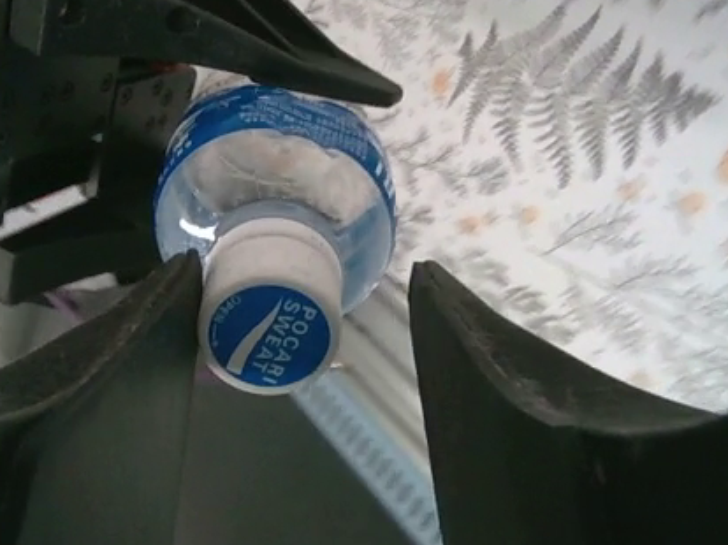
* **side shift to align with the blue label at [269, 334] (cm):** 0.7 to the left
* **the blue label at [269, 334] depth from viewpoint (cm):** 13.8
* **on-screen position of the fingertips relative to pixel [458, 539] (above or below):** above
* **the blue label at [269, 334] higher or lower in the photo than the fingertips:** lower
